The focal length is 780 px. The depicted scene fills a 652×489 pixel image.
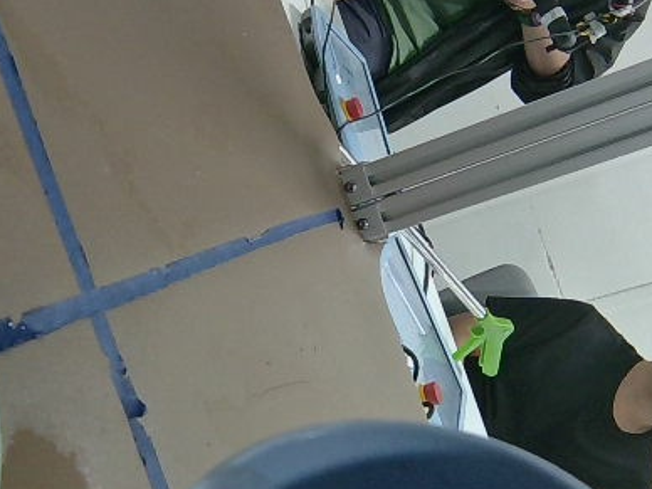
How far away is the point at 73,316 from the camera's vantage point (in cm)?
28.7

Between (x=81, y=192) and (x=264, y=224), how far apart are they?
17.8 cm

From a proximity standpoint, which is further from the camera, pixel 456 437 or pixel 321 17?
pixel 321 17

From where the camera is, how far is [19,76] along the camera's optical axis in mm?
303

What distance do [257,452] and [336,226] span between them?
42.3 centimetres

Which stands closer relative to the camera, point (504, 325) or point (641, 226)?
point (504, 325)

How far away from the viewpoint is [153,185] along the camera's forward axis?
373mm

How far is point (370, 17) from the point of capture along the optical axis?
1517 mm

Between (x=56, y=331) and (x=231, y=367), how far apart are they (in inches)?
4.89

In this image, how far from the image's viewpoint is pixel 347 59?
3.802 ft

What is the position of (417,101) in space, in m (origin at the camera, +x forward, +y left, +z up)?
(1.695, -0.198, 0.309)

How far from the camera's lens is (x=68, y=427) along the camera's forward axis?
266 mm

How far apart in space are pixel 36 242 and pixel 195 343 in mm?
104

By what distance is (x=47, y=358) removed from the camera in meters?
0.27

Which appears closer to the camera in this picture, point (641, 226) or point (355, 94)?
point (355, 94)

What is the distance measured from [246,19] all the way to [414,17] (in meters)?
1.03

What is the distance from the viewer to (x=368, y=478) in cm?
20.0

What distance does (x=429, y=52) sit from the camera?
158.6cm

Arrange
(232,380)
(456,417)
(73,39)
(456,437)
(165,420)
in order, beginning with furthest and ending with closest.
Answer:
(456,417), (232,380), (73,39), (165,420), (456,437)

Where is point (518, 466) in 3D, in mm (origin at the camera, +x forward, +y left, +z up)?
(194, -48, -55)

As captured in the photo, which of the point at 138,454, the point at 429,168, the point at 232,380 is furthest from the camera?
the point at 429,168

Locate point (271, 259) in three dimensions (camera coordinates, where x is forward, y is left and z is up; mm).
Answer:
(478, 34, -9)

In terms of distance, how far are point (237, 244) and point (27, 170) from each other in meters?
0.16
